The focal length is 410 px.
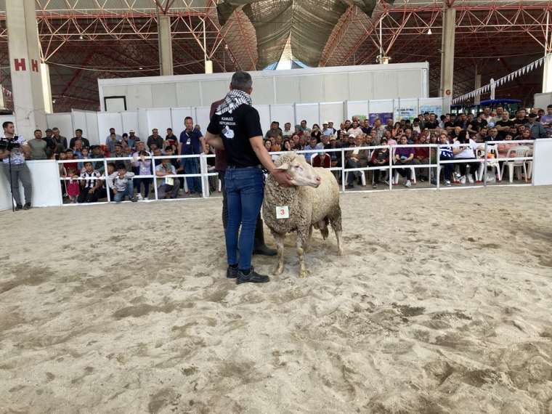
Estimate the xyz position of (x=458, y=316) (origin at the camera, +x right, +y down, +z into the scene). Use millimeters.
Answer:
(1347, 806, 3057)

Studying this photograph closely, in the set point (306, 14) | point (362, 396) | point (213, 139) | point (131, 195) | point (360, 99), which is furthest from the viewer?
point (306, 14)

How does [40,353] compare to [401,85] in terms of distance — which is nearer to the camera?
[40,353]

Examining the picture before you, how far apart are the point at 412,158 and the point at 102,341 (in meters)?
8.81

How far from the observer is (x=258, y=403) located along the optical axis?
7.05ft

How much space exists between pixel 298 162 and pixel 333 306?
1.38 meters

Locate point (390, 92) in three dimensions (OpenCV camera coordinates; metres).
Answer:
(4.25, -4.25, 15.41)

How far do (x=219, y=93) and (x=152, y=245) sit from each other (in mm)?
11204

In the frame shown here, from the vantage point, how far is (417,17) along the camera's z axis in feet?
76.1

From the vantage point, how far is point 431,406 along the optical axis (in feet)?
6.88

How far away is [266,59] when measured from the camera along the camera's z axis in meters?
29.0

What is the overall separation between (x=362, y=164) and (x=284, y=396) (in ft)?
28.0

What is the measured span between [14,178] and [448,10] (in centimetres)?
1815

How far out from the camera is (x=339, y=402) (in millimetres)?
2141

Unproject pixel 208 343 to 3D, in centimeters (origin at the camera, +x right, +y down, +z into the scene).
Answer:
(-45, 91, 277)

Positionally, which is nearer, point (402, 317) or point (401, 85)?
point (402, 317)

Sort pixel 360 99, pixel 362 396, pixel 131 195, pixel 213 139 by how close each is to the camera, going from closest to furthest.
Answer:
pixel 362 396 < pixel 213 139 < pixel 131 195 < pixel 360 99

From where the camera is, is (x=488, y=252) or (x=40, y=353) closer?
(x=40, y=353)

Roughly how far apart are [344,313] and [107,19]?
78.1 feet

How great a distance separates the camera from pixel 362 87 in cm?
1538

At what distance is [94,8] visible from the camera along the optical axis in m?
20.9

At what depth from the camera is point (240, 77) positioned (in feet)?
11.8

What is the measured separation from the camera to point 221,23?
14.7 m
